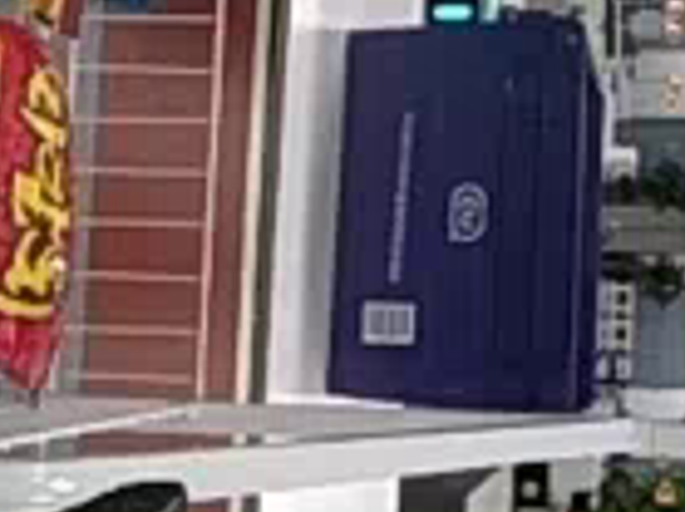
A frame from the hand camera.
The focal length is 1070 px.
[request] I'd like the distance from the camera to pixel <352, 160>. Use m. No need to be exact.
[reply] Approximately 1.47 meters
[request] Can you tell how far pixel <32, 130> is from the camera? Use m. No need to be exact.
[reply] Approximately 0.50 meters
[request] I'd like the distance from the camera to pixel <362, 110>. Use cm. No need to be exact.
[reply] Approximately 147 centimeters
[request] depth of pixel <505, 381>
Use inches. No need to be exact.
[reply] Approximately 53 inches
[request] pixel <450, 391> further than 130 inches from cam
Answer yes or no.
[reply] No
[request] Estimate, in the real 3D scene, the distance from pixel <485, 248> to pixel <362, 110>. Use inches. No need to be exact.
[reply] Approximately 10 inches
